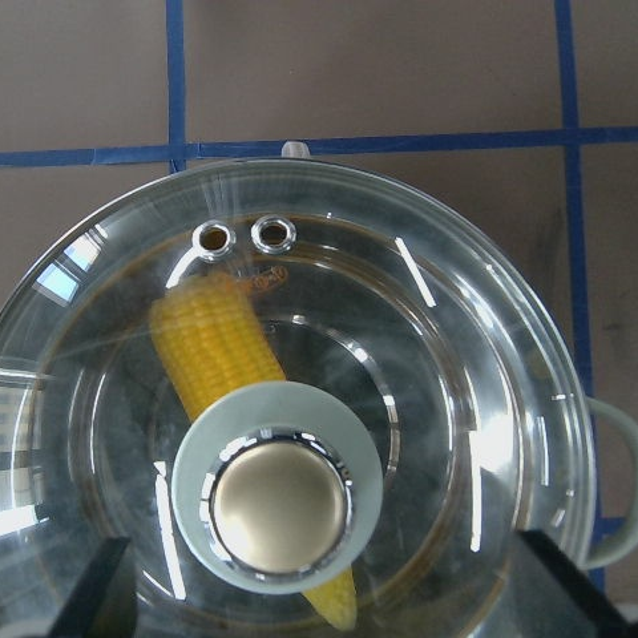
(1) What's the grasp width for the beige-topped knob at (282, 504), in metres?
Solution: Around 0.037 metres, I'd say.
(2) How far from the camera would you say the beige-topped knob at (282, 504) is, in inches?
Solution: Close to 6.5 inches.
